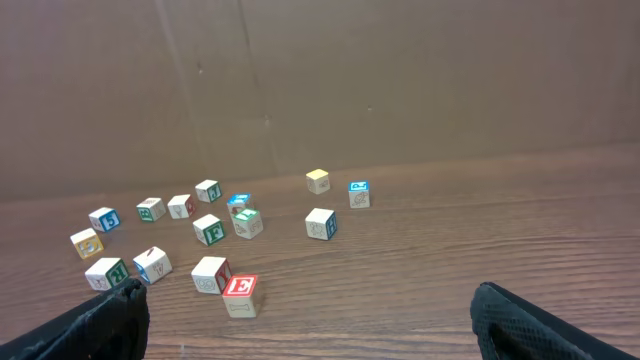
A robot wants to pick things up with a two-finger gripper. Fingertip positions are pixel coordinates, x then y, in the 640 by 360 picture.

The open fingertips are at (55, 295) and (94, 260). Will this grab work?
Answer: No

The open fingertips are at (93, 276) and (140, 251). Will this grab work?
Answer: No

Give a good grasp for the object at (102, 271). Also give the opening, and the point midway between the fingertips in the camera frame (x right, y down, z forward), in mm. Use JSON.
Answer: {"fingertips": [[84, 294], [136, 266]], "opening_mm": 62, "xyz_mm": [-262, 129, 410]}

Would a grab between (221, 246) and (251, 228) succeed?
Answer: No

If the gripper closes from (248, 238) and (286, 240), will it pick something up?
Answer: No

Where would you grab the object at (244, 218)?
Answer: [[231, 229], [266, 226]]

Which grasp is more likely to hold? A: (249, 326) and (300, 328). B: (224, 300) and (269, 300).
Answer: B

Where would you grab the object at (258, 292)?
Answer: [[212, 318], [278, 294]]

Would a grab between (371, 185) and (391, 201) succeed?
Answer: No

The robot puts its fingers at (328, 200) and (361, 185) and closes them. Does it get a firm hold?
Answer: No

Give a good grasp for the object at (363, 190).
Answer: [[343, 209], [378, 192]]

